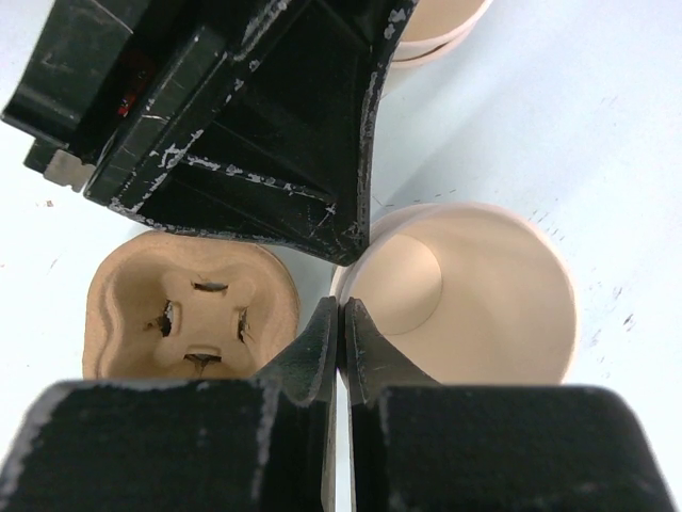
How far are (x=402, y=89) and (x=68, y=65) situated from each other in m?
0.24

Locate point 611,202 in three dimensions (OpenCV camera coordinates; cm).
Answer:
(19.4, -4.2, 30.2)

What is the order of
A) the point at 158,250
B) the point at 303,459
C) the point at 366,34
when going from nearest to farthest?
the point at 303,459 < the point at 366,34 < the point at 158,250

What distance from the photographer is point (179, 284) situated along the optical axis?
0.811 feet

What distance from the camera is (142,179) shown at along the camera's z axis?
0.09 metres

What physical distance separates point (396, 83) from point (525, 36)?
3.90 inches

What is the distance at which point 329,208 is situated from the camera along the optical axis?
0.12 metres

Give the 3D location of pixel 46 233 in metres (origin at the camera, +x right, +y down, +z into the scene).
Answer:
(-0.184, -0.016, 0.253)

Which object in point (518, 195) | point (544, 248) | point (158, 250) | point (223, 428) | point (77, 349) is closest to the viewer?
point (223, 428)

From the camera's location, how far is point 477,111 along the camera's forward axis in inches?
11.18

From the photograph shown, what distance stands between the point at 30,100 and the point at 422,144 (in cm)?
23.9

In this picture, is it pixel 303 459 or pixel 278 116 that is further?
pixel 278 116

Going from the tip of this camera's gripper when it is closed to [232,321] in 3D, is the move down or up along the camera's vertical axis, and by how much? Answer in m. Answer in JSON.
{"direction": "down", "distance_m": 0.021}

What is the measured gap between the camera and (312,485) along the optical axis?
6.2 cm

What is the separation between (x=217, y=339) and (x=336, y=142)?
0.19m

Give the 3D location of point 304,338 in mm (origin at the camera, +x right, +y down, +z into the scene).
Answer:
(-10, 20, 103)

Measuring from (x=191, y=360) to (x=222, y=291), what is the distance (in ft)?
0.15

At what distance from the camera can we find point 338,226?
12.8 cm

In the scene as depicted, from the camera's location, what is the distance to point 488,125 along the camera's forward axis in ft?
0.94

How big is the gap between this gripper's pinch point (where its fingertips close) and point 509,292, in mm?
74

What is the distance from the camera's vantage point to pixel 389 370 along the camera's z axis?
8.3 centimetres

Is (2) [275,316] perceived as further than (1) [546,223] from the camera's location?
No

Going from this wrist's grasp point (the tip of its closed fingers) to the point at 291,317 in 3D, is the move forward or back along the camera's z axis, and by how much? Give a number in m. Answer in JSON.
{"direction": "forward", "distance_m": 0.070}

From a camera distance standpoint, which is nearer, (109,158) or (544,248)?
(109,158)

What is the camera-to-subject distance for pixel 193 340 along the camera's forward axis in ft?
0.83

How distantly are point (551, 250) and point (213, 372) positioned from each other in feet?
0.64

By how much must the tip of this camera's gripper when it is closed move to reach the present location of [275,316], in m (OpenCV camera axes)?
(-0.036, 0.013, 0.070)
